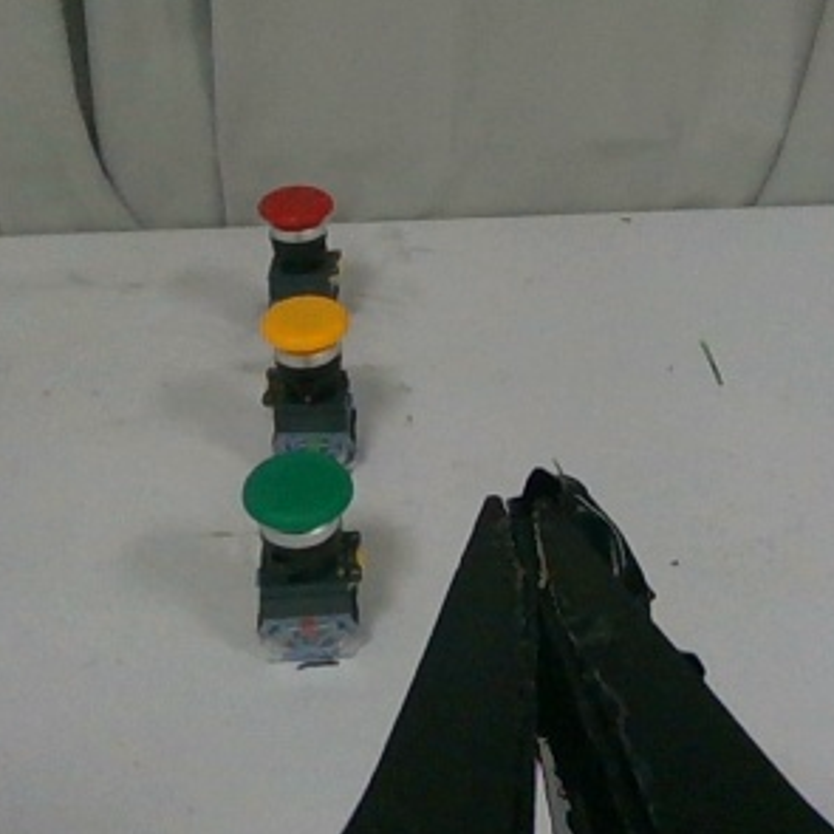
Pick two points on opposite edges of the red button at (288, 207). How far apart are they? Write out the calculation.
Actual size ≈ 3.7 cm
Edge pixels: (258, 207), (332, 207)
Size in the image = 332 - 258 = 74 px
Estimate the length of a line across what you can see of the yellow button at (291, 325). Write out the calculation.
Actual size ≈ 3.6 cm
Edge pixels: (261, 325), (346, 325)
Size in the image = 346 - 261 = 85 px
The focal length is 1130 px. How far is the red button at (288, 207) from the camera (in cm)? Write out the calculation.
Depth = focal length · actual size / size in the image = 1130 · 3.7 / 74 = 56.5 cm
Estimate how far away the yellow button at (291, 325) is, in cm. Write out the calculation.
Depth = focal length · actual size / size in the image = 1130 · 3.6 / 85 = 47.9 cm
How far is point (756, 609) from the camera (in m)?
0.432
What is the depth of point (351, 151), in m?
0.667
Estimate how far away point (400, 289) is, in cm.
63.4
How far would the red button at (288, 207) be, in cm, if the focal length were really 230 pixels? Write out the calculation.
Depth = focal length · actual size / size in the image = 230 · 3.7 / 74 = 11.5 cm
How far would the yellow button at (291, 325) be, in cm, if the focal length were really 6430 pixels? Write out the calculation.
Depth = focal length · actual size / size in the image = 6430 · 3.6 / 85 = 272.3 cm
